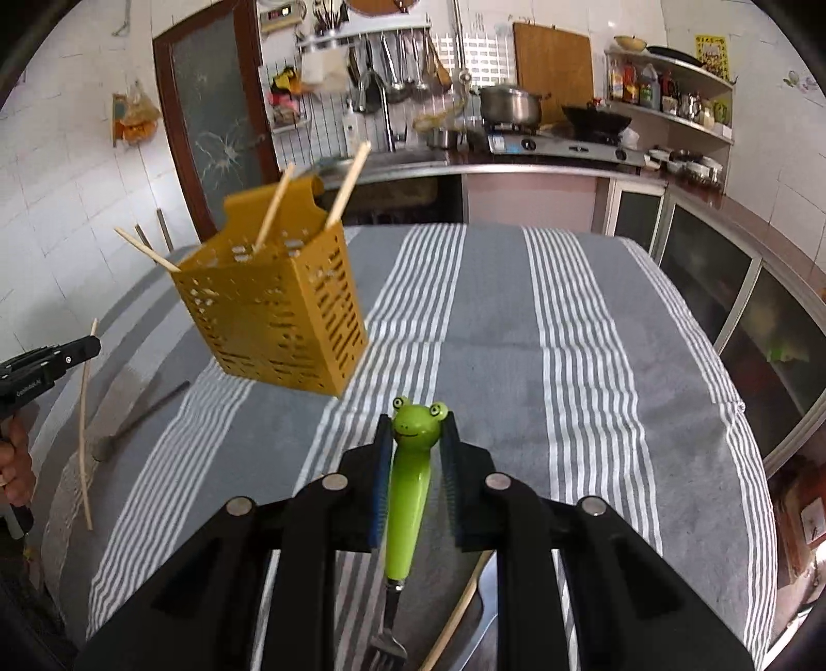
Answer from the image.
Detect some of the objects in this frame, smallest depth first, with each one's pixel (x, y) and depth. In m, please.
1. yellow utensil holder: [287, 313]; 0.216 m
2. wooden chopstick: [344, 193]; 0.220 m
3. wooden chopstick: [280, 192]; 0.225 m
4. gas stove: [495, 143]; 0.898 m
5. silver cooking pot: [502, 104]; 0.899 m
6. black wok: [586, 121]; 0.908 m
7. metal ladle: [397, 91]; 1.043 m
8. metal ladle: [421, 90]; 1.074 m
9. silver cooking pot: [438, 138]; 1.213 m

